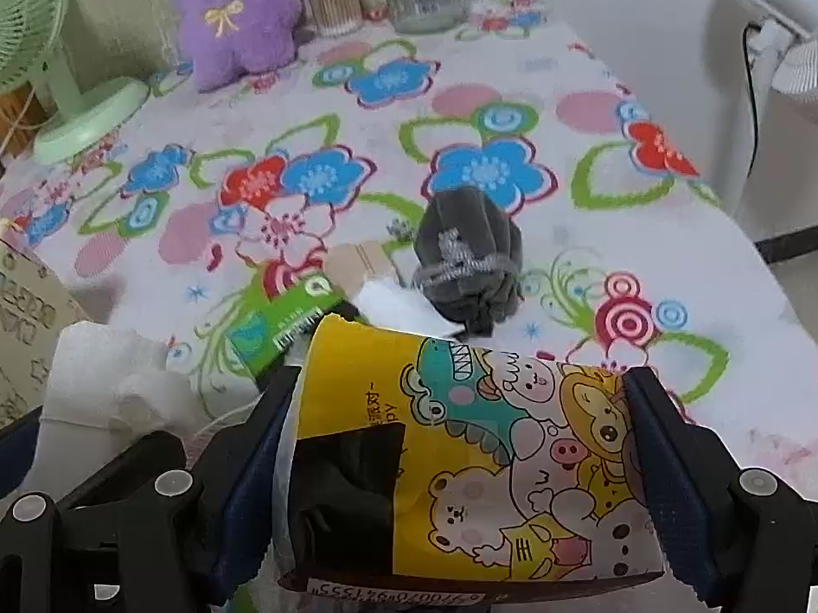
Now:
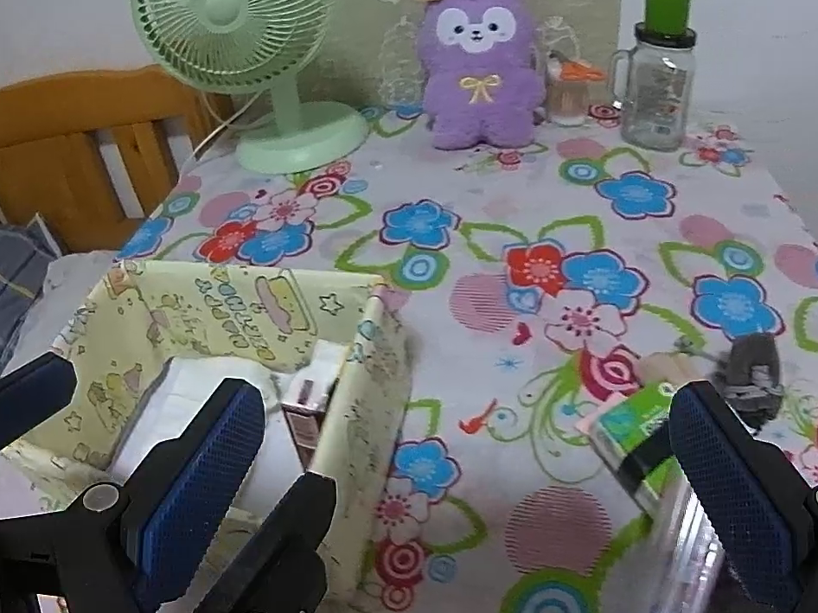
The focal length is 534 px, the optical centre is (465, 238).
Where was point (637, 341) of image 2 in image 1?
[342, 237]
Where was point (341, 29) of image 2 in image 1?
[114, 4]
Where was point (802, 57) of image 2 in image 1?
out of view
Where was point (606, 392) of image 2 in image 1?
hidden
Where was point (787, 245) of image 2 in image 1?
[577, 94]
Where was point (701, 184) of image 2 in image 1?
[475, 54]
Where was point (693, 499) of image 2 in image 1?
hidden
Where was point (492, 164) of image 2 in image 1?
[246, 93]
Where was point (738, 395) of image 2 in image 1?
[431, 279]
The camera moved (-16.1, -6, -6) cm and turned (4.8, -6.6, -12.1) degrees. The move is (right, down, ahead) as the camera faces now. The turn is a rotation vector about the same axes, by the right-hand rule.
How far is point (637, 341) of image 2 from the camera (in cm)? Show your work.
In image 1: (342, 237)
Lens distortion: too large to triangulate
Estimated depth ~ 36.8 cm
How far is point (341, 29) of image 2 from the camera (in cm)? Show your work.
In image 1: (114, 4)
Lens distortion: too large to triangulate
Estimated depth ~ 67.6 cm
